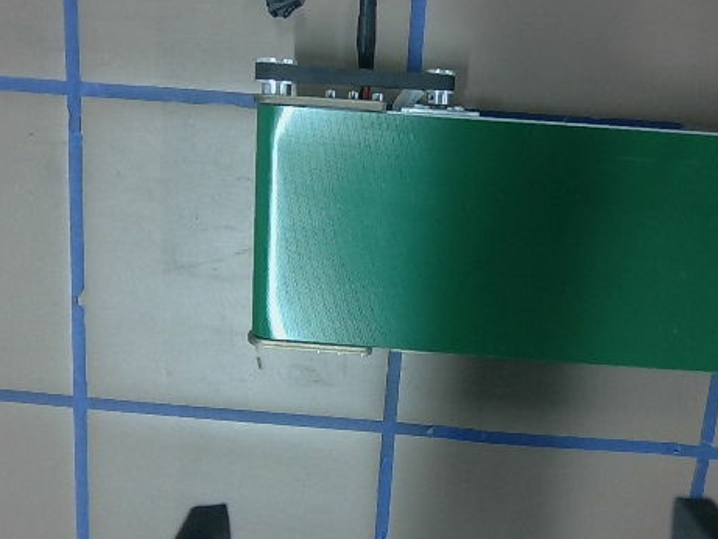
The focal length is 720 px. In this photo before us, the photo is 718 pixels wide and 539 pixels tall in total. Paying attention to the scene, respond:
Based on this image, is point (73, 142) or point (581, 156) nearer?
point (581, 156)

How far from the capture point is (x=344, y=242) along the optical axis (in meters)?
0.453

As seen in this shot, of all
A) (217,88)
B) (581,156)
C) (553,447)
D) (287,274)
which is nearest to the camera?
(581,156)

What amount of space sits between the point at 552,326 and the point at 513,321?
0.025m

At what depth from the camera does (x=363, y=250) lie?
17.86 inches

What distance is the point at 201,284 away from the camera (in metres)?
0.543

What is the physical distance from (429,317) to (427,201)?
7.4cm

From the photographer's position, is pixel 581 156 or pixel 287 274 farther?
pixel 287 274

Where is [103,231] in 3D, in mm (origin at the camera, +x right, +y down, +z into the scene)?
(-188, -28, 540)

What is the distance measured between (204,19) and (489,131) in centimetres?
21.5

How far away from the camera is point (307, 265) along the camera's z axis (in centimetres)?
45.8

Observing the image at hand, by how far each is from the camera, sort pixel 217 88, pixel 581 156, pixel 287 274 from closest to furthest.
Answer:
pixel 581 156 < pixel 287 274 < pixel 217 88

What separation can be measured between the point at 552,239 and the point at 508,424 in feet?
0.571

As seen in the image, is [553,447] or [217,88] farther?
[553,447]

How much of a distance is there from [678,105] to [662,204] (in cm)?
9.6

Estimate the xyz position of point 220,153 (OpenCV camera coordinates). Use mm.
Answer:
(-99, -83, 519)

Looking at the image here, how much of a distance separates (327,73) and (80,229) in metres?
0.231

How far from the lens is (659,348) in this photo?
453 millimetres

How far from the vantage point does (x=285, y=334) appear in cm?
46.9

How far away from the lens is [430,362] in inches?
21.38

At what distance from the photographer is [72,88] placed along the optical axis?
517 mm

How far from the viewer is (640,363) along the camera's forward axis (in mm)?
457

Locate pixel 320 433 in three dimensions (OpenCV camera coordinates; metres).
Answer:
(-0.030, 0.127, 0.564)
